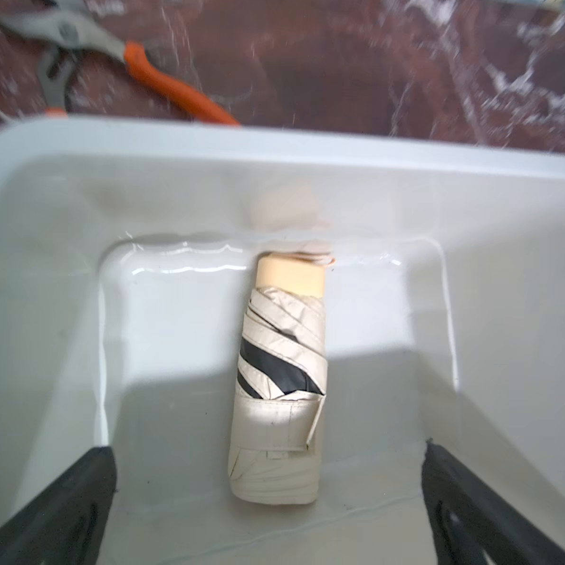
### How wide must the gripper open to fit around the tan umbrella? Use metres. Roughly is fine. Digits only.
0.06

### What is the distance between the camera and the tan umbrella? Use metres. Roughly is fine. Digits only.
0.22

